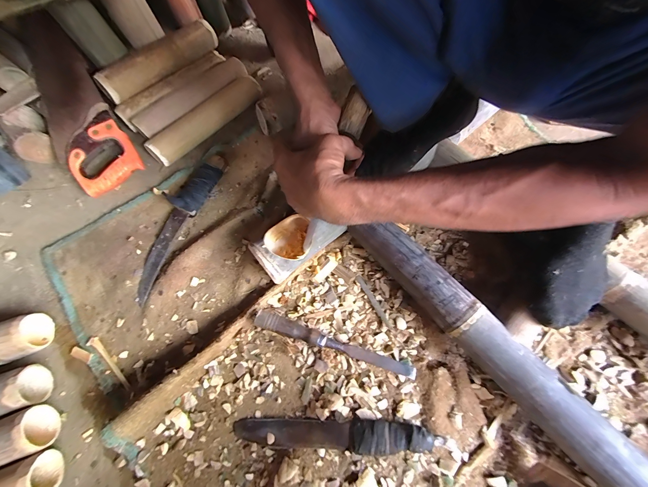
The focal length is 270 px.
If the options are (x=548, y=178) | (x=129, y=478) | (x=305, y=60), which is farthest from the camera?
(x=129, y=478)

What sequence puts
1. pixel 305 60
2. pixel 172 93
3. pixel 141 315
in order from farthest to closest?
pixel 172 93
pixel 141 315
pixel 305 60

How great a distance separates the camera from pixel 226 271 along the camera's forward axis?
1.527 feet

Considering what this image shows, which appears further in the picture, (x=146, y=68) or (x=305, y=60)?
(x=146, y=68)

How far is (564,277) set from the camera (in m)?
0.35

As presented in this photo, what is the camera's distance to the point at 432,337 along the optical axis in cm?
41.0

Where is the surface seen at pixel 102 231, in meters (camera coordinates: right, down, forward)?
(-0.403, -0.021, 0.496)

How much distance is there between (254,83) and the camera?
1.937 ft

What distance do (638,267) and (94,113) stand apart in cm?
101.5

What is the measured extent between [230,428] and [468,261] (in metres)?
0.44

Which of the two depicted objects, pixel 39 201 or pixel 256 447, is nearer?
pixel 256 447

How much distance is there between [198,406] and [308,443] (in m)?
0.16

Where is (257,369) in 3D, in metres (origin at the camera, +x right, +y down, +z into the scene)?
(-0.097, 0.185, 0.400)

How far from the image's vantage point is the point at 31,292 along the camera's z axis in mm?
451

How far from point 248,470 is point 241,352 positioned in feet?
0.47

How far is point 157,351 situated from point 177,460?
0.15 m

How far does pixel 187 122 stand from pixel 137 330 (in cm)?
39.6

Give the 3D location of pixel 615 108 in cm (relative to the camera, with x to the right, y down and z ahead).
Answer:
(32.7, -15.1, 30.6)

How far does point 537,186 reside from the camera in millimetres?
211

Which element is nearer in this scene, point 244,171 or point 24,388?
point 24,388

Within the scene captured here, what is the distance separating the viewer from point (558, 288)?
0.35 meters

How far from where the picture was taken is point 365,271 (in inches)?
18.07

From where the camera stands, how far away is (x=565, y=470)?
34.2cm
